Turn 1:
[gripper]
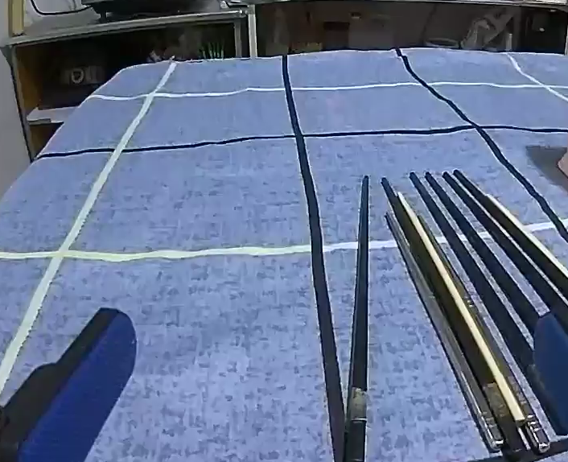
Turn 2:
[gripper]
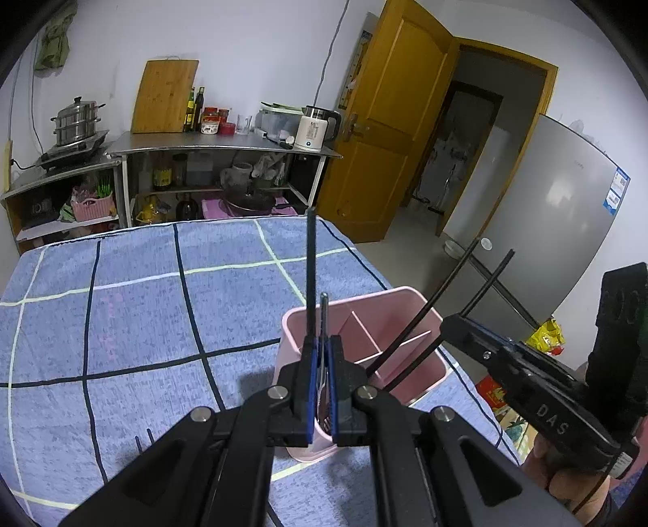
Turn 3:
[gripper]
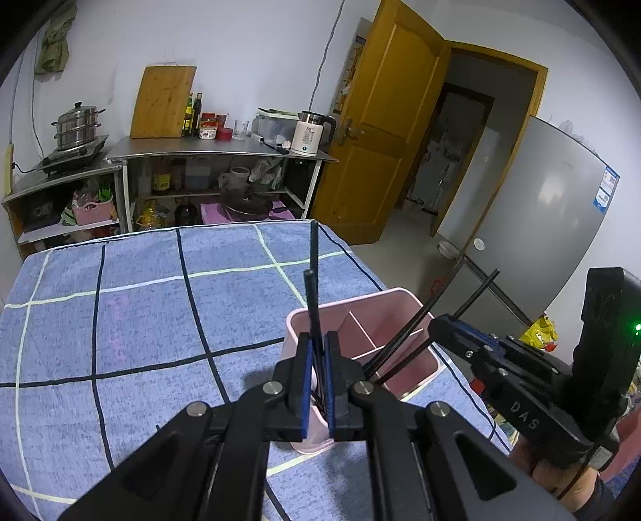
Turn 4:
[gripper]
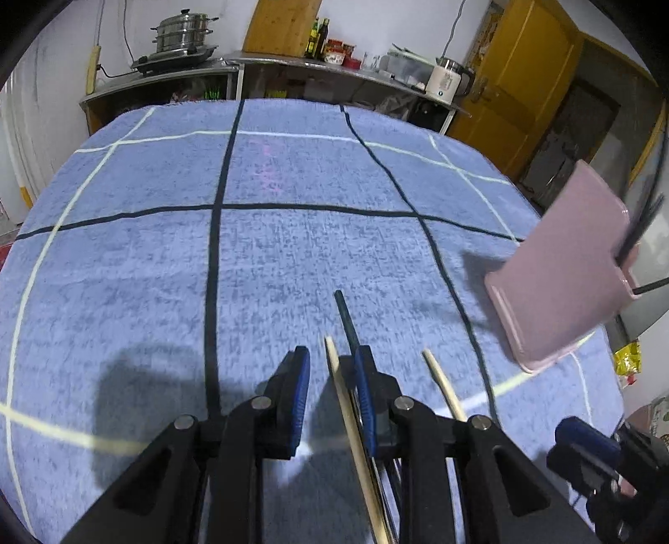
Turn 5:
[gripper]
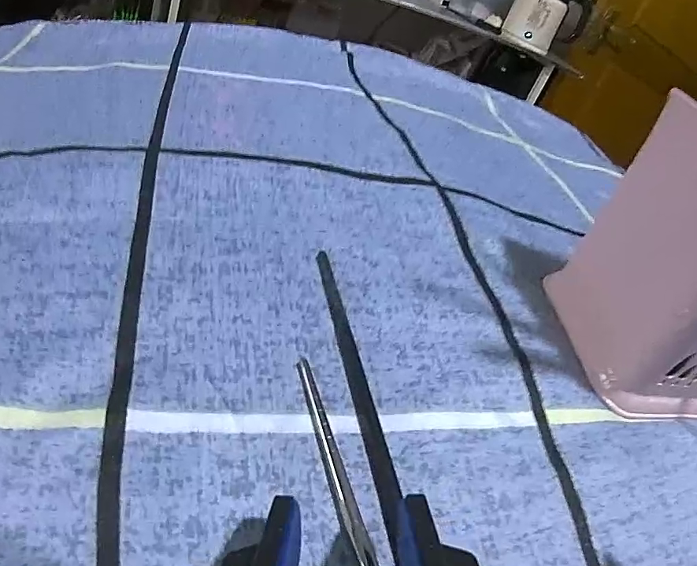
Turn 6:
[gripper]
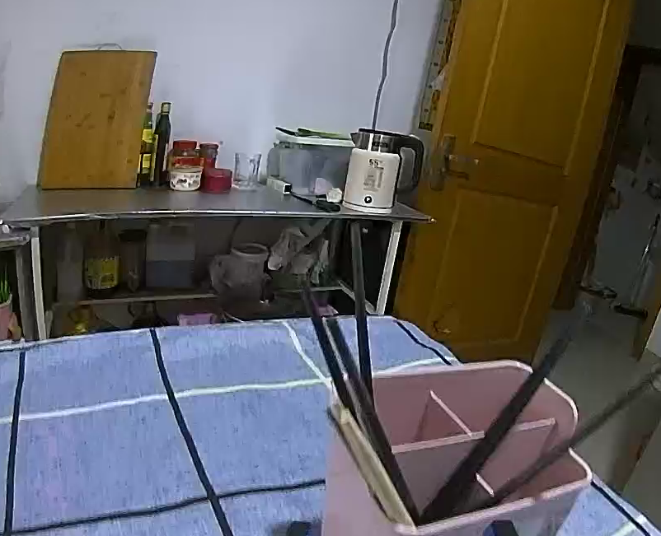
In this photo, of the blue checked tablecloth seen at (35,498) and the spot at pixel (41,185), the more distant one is the spot at pixel (41,185).
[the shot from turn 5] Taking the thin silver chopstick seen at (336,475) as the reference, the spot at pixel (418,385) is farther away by 37mm.
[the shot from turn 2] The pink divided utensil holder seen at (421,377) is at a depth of 235mm.
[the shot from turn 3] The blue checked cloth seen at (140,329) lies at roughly 267mm from the camera.
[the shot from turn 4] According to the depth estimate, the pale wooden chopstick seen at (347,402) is 117mm from the camera.
